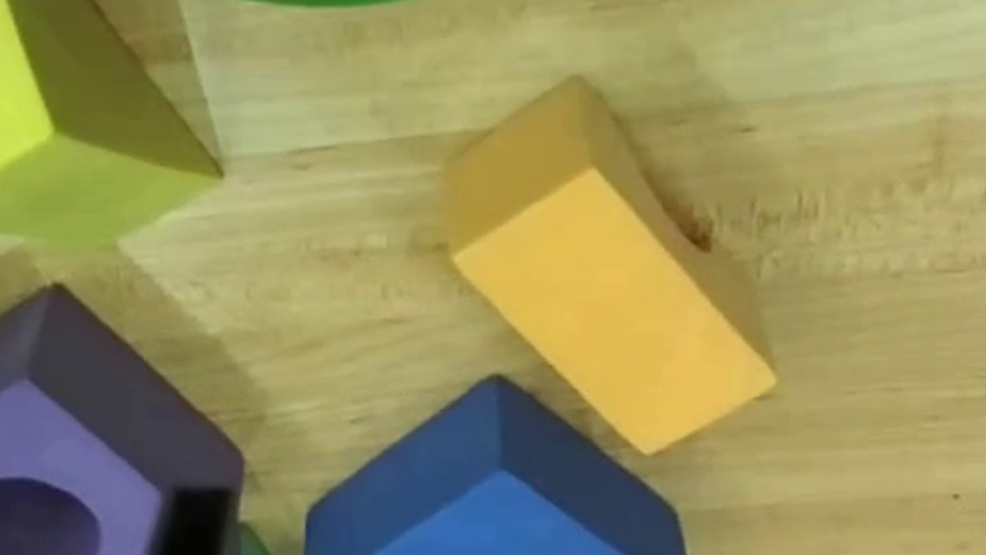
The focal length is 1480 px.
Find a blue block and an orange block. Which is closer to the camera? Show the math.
Blue block: pixel (493, 539), depth: about 36.8 cm
Orange block: pixel (636, 312), depth: about 32.0 cm
Depths: 32.0 < 36.8
Closer to the camera: orange block
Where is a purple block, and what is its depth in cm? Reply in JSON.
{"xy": [41, 438], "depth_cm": 35.5}
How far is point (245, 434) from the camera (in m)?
0.402
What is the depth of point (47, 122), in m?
0.282
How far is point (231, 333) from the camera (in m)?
0.380
